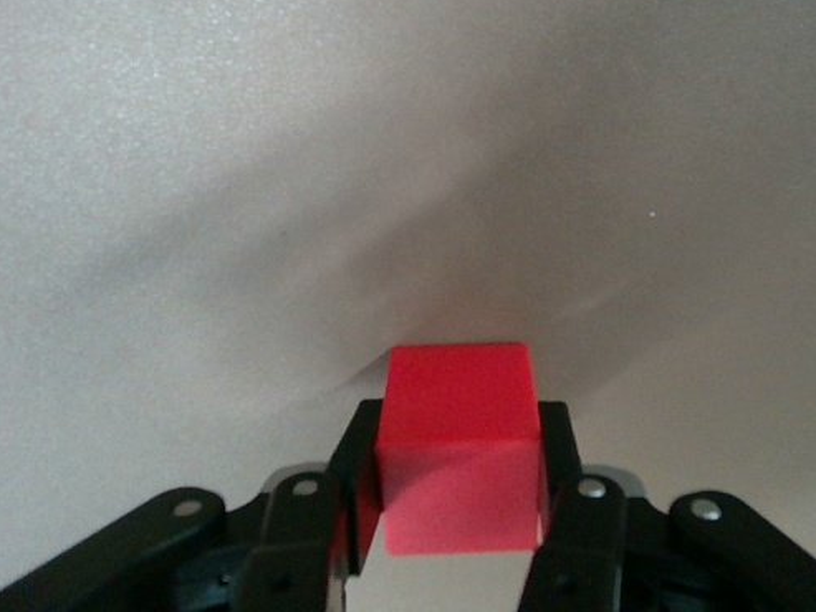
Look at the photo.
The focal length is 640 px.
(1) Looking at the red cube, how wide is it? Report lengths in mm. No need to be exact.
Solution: about 36 mm
